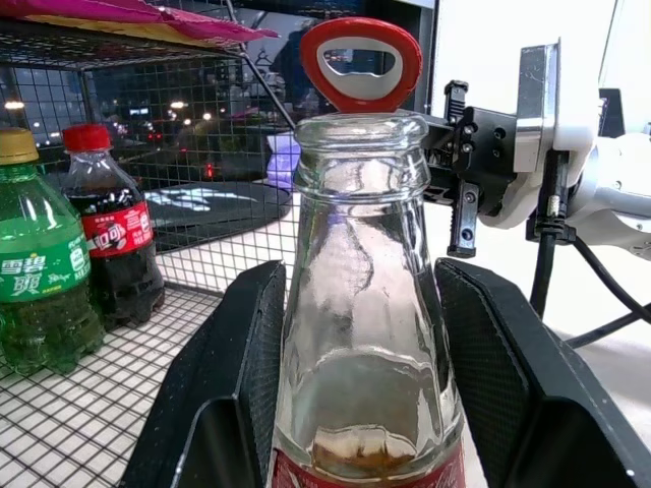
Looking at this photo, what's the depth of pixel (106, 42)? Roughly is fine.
about 22 centimetres
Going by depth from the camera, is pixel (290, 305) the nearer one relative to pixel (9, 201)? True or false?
true
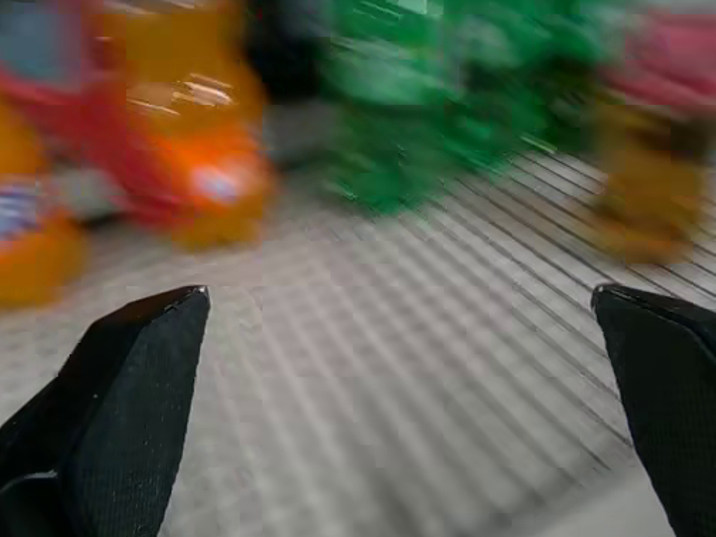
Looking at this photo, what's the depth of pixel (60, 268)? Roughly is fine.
about 27 centimetres
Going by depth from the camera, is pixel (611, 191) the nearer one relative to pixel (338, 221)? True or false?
true
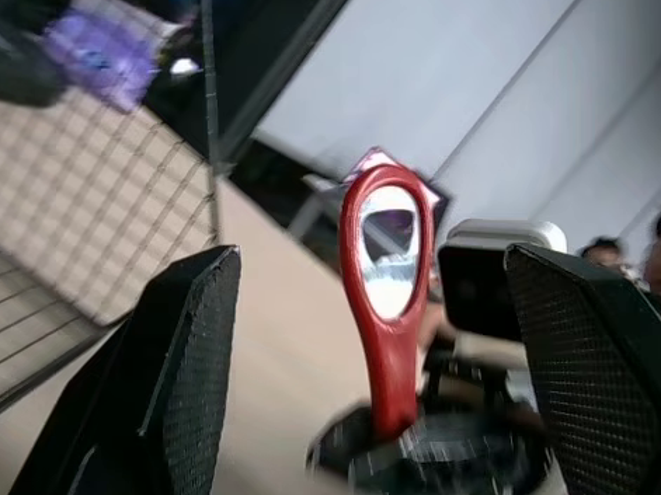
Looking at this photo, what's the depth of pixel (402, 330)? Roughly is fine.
about 16 centimetres
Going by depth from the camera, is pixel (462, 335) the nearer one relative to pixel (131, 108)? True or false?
true
